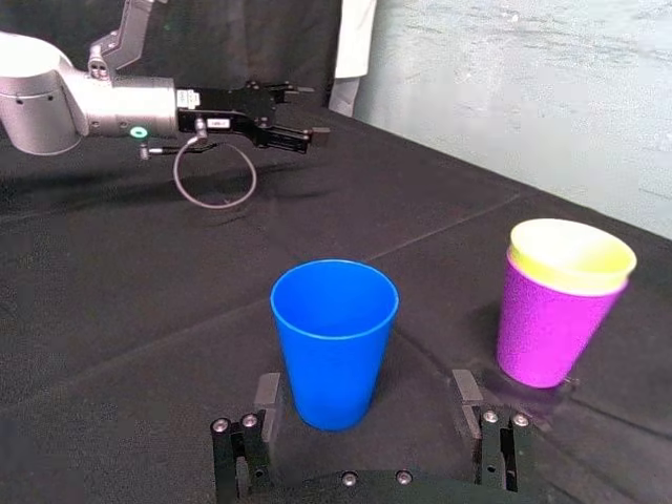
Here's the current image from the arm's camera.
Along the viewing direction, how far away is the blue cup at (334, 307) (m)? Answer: I'd say 0.246 m.
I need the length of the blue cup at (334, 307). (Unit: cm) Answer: around 9.2 cm
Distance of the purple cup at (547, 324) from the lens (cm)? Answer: It's about 23.0 cm away.
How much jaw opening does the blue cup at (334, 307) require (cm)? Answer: About 5.3 cm.
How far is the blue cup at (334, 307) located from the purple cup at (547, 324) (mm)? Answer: I get 121 mm.
